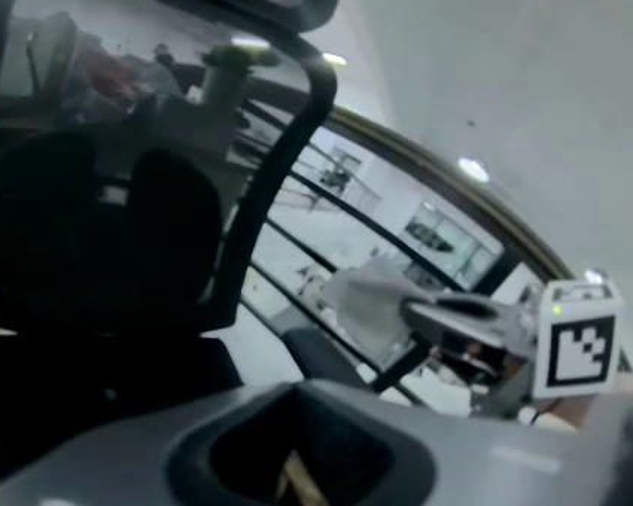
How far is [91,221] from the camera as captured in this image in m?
0.200

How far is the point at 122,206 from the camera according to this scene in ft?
0.727

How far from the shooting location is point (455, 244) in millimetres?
5123

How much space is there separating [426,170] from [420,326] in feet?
1.471

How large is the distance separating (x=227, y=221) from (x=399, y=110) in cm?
419.5

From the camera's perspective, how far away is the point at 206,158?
0.271m

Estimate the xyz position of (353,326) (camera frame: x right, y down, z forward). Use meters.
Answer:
(0.046, 0.089, 0.263)

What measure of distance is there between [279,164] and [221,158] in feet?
0.308

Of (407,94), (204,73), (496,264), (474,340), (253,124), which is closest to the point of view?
(474,340)

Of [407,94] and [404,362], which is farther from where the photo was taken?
[407,94]

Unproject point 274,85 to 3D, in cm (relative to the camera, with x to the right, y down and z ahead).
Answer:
(-5.5, -24.8, 28.6)

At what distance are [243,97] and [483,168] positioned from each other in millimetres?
4318

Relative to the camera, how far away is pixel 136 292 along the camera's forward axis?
26.9cm

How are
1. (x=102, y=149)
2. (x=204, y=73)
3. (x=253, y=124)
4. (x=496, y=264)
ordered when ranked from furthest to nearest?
(x=496, y=264), (x=253, y=124), (x=204, y=73), (x=102, y=149)

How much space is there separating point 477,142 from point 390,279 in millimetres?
4915

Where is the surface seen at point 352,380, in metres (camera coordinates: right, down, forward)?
(0.054, 0.180, 0.289)

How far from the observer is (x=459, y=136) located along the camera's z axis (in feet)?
12.253

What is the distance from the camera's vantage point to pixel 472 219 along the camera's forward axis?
0.506 m

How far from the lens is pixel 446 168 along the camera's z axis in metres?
0.501

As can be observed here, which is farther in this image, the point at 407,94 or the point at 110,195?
the point at 407,94

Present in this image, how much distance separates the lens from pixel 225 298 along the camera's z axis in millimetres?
382

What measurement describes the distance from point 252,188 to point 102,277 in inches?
10.21
